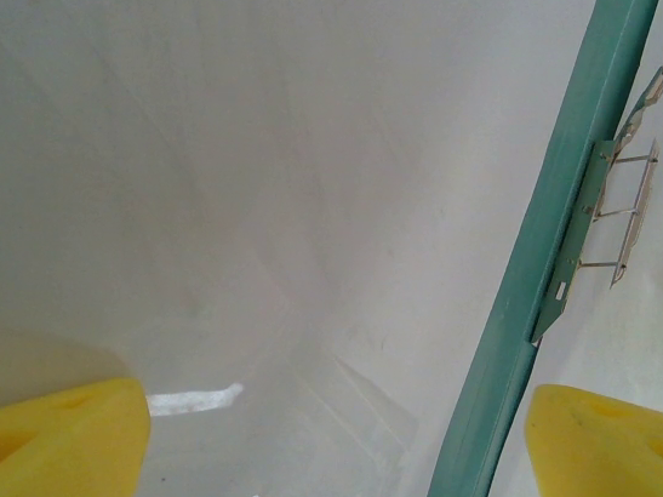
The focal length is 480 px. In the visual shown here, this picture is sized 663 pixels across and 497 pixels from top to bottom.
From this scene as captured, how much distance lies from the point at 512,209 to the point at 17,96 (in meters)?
0.16

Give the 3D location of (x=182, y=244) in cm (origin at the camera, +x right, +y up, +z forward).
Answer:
(-2.9, 0.1, 9.3)

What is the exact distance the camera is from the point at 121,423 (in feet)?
0.27

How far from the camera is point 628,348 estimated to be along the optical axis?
37.2 centimetres

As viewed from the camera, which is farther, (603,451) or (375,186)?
(375,186)

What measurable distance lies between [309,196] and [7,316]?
6.4cm

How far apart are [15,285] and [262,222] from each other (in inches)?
1.87

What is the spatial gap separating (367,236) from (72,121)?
2.99 inches

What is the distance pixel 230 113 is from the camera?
0.09m

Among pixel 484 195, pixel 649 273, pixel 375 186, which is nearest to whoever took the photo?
pixel 375 186

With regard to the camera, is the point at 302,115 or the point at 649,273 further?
the point at 649,273

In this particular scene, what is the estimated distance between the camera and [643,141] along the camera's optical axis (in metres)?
0.27

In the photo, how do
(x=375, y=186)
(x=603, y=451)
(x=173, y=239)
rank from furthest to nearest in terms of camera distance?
(x=375, y=186)
(x=173, y=239)
(x=603, y=451)

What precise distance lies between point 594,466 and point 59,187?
0.09 meters

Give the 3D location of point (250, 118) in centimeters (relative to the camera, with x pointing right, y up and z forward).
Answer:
(-1.6, 2.6, 9.7)

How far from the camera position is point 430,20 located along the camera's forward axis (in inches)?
4.94

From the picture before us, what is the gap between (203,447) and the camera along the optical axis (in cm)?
10.8

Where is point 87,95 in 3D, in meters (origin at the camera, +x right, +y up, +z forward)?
(-0.039, 0.025, 0.076)

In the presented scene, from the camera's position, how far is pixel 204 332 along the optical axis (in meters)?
0.10

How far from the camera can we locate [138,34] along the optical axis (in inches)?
3.10

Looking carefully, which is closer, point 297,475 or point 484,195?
point 297,475

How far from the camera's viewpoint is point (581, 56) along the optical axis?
0.621 ft

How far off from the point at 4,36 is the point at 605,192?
255 millimetres
